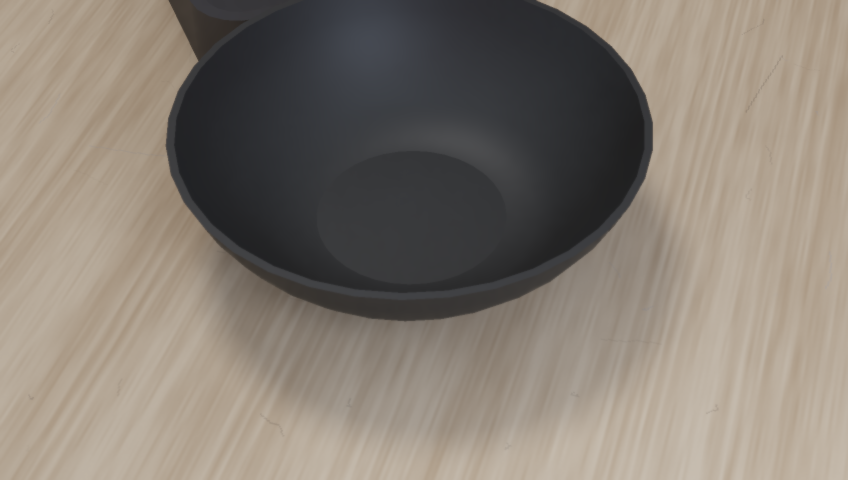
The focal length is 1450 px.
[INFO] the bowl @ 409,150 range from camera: 581 mm
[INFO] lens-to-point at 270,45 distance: 570 mm
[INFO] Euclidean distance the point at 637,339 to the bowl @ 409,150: 127 mm
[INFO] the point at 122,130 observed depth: 598 mm
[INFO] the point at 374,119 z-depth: 587 mm
